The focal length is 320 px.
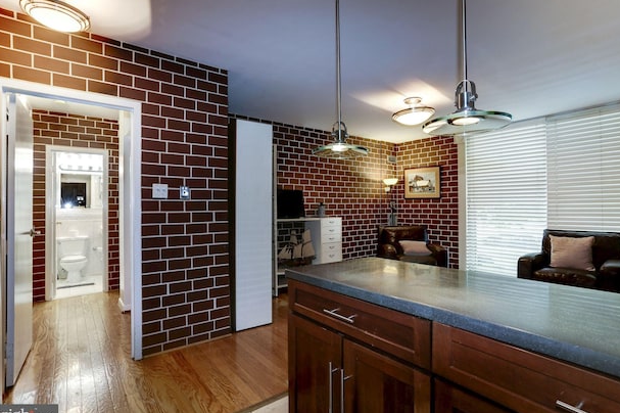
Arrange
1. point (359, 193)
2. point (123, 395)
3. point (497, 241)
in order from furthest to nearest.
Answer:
point (359, 193) > point (497, 241) > point (123, 395)

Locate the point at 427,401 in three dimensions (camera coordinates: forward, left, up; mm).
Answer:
(1007, -373, -617)

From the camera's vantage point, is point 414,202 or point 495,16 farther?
point 414,202

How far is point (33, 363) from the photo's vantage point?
242cm

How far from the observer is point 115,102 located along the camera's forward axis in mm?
2410

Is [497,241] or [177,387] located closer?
[177,387]

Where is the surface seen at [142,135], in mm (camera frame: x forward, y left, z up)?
(2517, 1298, 550)

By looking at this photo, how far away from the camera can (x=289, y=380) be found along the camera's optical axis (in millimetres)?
1594

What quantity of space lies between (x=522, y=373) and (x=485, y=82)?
3.13 metres

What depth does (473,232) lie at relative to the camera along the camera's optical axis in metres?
5.01

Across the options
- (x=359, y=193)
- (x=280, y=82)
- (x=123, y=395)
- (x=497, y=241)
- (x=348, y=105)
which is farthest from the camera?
(x=359, y=193)

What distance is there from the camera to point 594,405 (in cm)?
70

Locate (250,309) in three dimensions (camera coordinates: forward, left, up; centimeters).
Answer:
(320, 59, -102)

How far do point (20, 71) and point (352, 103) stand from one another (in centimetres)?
295

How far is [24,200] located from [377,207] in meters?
4.91

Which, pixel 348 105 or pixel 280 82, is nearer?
pixel 280 82

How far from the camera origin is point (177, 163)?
2676 mm

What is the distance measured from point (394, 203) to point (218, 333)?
13.9 ft

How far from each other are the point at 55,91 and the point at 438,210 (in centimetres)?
514

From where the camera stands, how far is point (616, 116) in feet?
12.3

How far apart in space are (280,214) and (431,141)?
9.88 ft

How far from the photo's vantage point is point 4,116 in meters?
2.06

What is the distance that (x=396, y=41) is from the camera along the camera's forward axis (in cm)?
241
